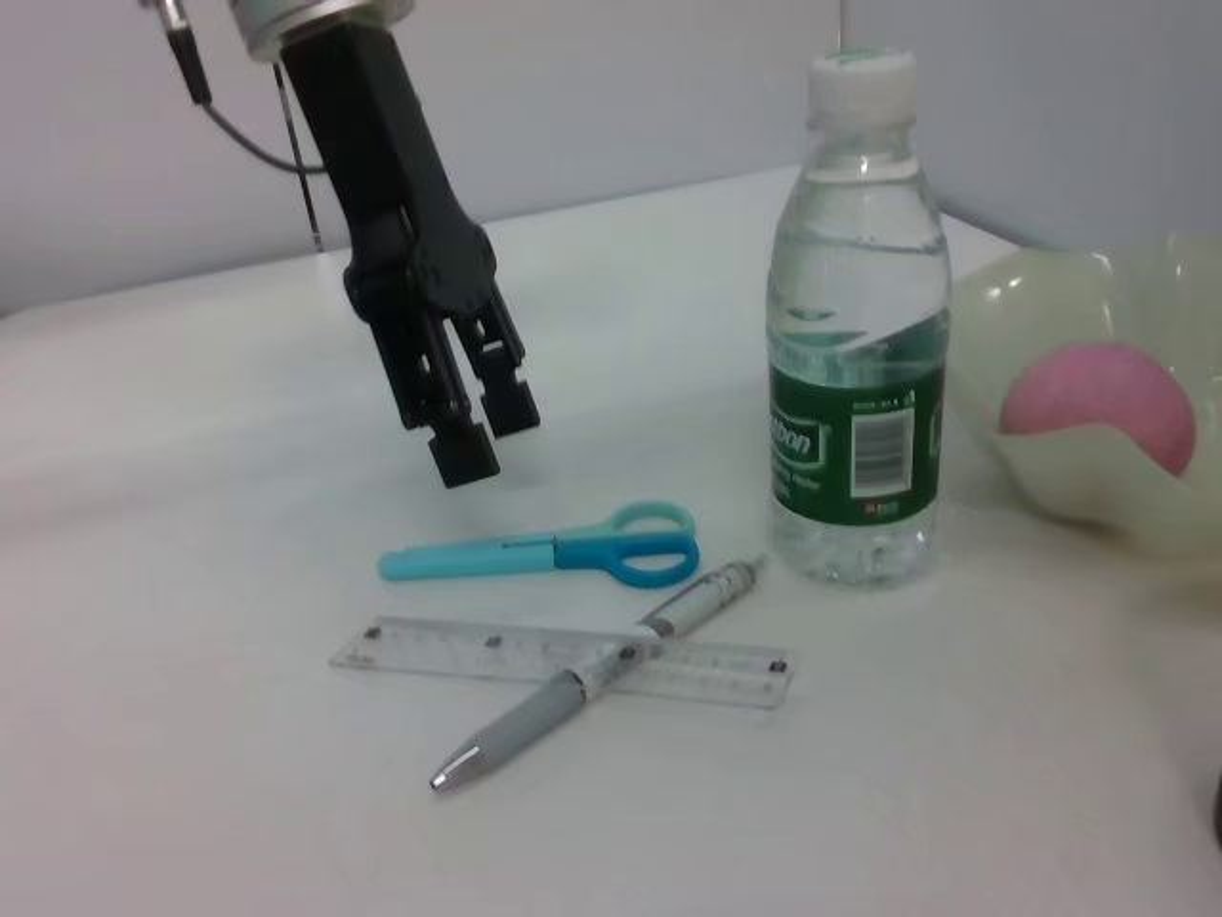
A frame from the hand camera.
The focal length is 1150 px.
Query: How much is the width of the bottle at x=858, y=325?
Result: 6 centimetres
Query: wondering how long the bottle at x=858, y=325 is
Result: 18 centimetres
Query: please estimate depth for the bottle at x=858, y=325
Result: 37 centimetres
